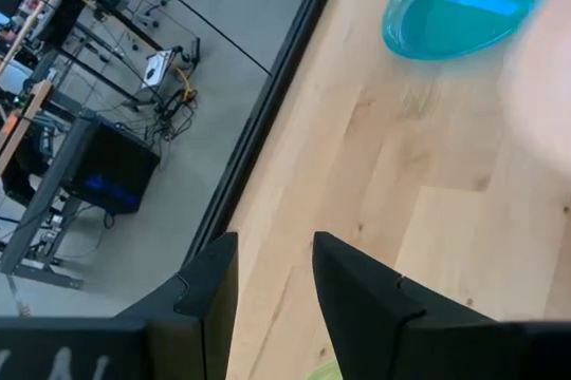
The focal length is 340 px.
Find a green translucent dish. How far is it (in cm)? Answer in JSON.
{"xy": [435, 30], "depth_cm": 34.0}
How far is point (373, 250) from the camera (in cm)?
28.9
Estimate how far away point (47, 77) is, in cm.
264.6
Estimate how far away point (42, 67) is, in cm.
258.9
